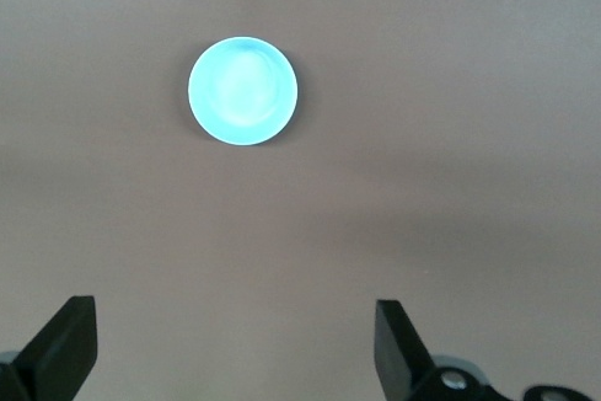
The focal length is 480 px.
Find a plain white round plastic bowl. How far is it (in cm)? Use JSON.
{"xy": [241, 80], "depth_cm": 56.2}
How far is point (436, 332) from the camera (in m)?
0.63
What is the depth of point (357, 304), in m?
0.62
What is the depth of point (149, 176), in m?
0.59
